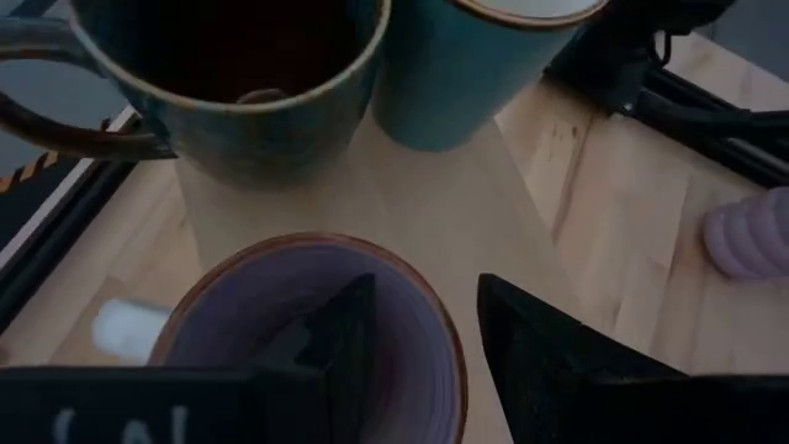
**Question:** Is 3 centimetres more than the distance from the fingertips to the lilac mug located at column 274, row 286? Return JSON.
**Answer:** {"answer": false}

